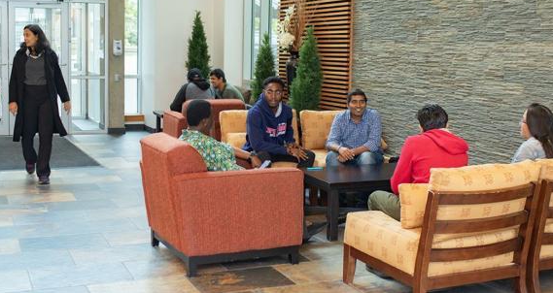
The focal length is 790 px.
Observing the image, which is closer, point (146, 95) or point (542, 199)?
point (542, 199)

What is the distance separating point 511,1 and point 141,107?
9.97m

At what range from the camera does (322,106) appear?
33.6 ft

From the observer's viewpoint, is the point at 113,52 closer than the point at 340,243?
No

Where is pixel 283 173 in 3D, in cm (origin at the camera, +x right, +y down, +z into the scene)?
(5, 19, 556)

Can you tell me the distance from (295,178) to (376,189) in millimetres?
1222

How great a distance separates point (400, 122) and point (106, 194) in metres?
3.25

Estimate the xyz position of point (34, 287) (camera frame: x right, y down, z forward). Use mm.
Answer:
(-1583, 925, 5129)

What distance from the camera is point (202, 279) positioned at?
5392 mm

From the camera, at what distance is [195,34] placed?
550 inches

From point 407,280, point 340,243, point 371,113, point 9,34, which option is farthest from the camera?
point 9,34

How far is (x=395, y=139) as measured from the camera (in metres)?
8.58

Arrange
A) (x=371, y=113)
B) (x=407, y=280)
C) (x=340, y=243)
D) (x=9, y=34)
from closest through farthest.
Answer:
(x=407, y=280), (x=340, y=243), (x=371, y=113), (x=9, y=34)

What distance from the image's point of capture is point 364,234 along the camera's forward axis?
5114mm

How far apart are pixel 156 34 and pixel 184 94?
14.0 feet

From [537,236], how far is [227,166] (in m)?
2.12

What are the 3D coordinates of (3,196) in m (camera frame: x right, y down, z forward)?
(-2.83, 0.52, 8.10)

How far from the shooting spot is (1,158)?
1075 centimetres

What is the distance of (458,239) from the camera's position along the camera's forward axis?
4721 mm

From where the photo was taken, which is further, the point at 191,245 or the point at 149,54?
the point at 149,54

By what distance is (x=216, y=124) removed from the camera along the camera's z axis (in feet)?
30.8

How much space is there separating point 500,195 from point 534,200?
0.35m

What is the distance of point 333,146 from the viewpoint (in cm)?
761
